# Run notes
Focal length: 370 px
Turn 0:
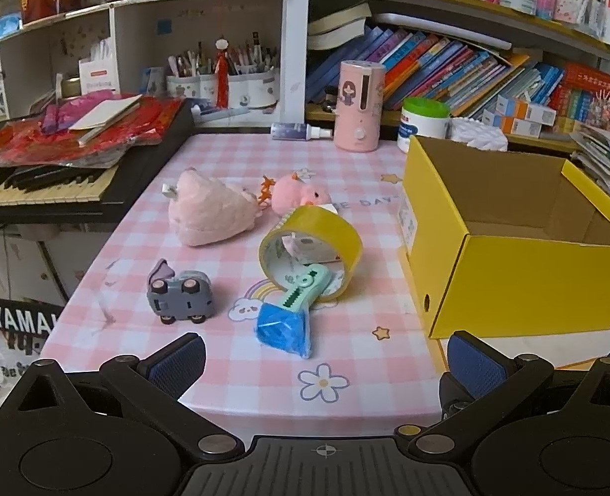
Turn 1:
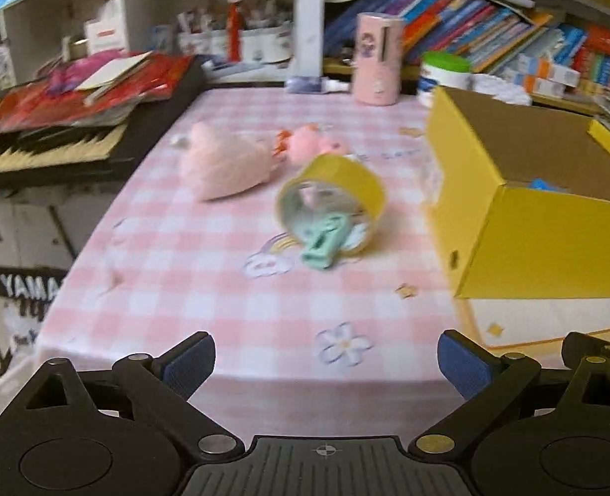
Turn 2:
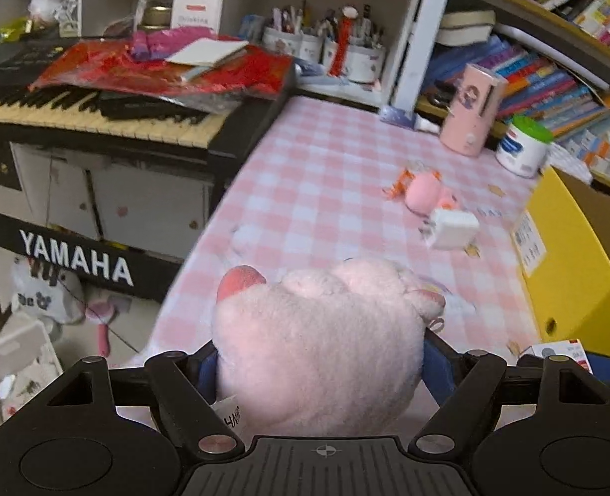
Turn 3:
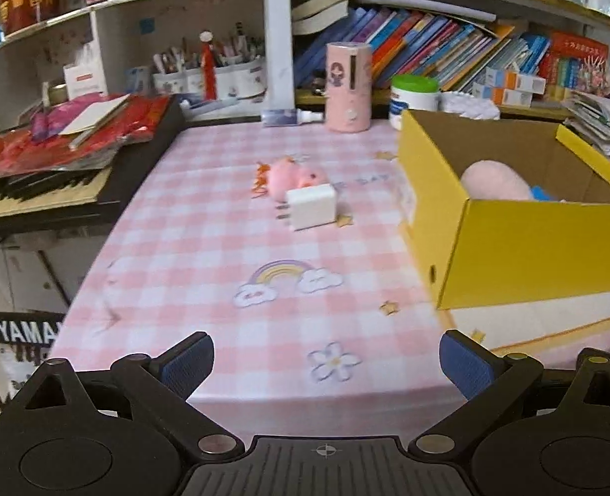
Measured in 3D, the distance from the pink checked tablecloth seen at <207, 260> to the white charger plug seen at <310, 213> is 124 millimeters.
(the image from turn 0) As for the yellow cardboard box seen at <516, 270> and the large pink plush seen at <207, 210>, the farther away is the large pink plush.
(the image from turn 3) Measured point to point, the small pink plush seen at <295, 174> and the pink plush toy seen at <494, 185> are 234 millimeters apart.
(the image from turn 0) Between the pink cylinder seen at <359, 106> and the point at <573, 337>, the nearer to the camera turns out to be the point at <573, 337>.
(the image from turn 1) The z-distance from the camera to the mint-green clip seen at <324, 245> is 317 millimeters.
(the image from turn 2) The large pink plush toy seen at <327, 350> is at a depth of 103 millimeters.
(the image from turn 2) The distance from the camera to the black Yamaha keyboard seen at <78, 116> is 484 millimeters.
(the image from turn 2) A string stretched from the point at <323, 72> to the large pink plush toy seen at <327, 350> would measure 816 millimeters.
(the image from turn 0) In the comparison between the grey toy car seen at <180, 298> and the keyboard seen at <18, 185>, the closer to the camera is the grey toy car.
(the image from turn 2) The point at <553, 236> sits 353 millimeters from the camera.
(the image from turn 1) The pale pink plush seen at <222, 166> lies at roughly 363 millimeters from the camera.
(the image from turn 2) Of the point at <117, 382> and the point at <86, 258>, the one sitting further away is the point at <86, 258>.
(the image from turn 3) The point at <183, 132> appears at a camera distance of 705 millimeters.
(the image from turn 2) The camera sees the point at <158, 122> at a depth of 495 millimeters.
